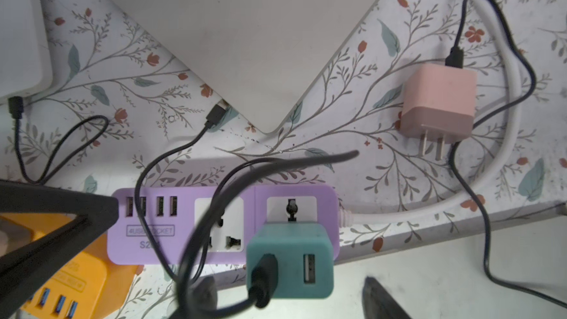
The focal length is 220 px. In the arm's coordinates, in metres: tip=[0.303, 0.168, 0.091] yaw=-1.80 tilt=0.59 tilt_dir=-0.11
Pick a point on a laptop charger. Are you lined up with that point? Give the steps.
Laptop charger: at (291, 259)
Spot straight below the gripper: (291, 289)
Gap right in the image ~ 0.000 m
Gap up in the image ~ 0.012 m
Image right, in the arm's axes = (cos(yaw), sin(yaw)) = (cos(-1.80), sin(-1.80)) = (-0.227, -0.974)
Image up, in the arm's axes = (-sin(yaw), cos(yaw)) = (0.974, -0.227)
Move = gap right * image right + gap up * image up = 0.000 * (-0.227, -0.974) + 0.012 * (0.974, -0.227) = (0.012, -0.003) m
Target = tip + move = (0.303, 0.168) + (0.012, -0.003) = (0.315, 0.165) m
Length of the move = sqrt(0.012**2 + (-0.003)**2) = 0.012 m
Lined up (within 0.02 m)? 0.012 < 0.02, so yes
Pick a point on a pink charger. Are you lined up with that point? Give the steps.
Pink charger: at (438, 101)
Spot straight below the gripper: (291, 289)
Gap right in the image ~ 0.098 m
Gap up in the image ~ 0.102 m
Image right, in the arm's axes = (cos(yaw), sin(yaw)) = (cos(-1.80), sin(-1.80)) = (-0.227, -0.974)
Image up, in the arm's axes = (-sin(yaw), cos(yaw)) = (0.974, -0.227)
Move = gap right * image right + gap up * image up = 0.098 * (-0.227, -0.974) + 0.102 * (0.974, -0.227) = (0.077, -0.119) m
Target = tip + move = (0.303, 0.168) + (0.077, -0.119) = (0.380, 0.049) m
Length of the move = sqrt(0.077**2 + (-0.119)**2) = 0.142 m
Lined up (within 0.02 m)? 0.142 >= 0.02, so no
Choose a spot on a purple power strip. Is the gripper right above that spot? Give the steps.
Purple power strip: at (129, 249)
Spot straight below the gripper: (291, 289)
Gap right in the image ~ -0.115 m
Gap up in the image ~ 0.004 m
Image right, in the arm's axes = (cos(yaw), sin(yaw)) = (cos(-1.80), sin(-1.80)) = (-0.227, -0.974)
Image up, in the arm's axes = (-sin(yaw), cos(yaw)) = (0.974, -0.227)
Move = gap right * image right + gap up * image up = -0.115 * (-0.227, -0.974) + 0.004 * (0.974, -0.227) = (0.030, 0.111) m
Target = tip + move = (0.303, 0.168) + (0.030, 0.111) = (0.333, 0.279) m
Length of the move = sqrt(0.030**2 + 0.111**2) = 0.115 m
Lined up (within 0.02 m)? 0.115 >= 0.02, so no
